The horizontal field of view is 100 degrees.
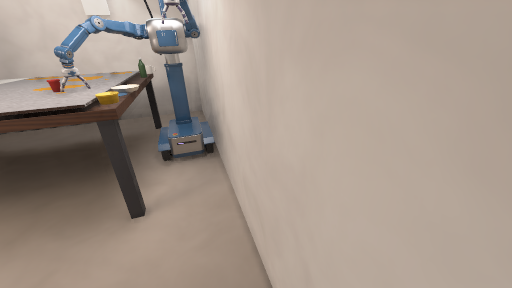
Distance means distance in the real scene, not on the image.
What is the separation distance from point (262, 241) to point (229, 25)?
1.01 meters

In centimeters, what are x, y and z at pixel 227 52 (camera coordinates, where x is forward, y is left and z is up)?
(108.9, 14.3, 46.0)

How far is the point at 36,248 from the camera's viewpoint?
1.25 meters

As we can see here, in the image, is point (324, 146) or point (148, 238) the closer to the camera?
point (324, 146)

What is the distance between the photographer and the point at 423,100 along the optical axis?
226 mm

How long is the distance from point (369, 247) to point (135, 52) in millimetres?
3778

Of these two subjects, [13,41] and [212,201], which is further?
[13,41]

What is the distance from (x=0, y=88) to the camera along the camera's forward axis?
1.74m

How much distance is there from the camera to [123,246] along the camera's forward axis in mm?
1239

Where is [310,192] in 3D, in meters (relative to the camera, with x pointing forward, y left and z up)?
(0.495, -0.125, -0.111)

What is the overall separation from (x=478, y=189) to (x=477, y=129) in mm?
54

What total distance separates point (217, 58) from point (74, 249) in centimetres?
140.5

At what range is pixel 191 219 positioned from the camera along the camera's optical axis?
141.2cm

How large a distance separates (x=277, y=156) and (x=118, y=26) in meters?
1.71

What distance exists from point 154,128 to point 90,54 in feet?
4.49

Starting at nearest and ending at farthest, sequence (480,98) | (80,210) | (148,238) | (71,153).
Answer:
(480,98) < (148,238) < (80,210) < (71,153)

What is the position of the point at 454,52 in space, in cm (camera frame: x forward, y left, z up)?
(19.3, -17.7, 8.2)

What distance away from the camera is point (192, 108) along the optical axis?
3.77m

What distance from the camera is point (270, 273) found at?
99.4cm

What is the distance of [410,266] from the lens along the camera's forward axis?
0.899 feet

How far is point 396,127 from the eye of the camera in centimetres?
26.0

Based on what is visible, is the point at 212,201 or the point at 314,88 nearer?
the point at 314,88

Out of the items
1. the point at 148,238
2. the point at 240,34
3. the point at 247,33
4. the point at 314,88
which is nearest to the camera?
the point at 314,88
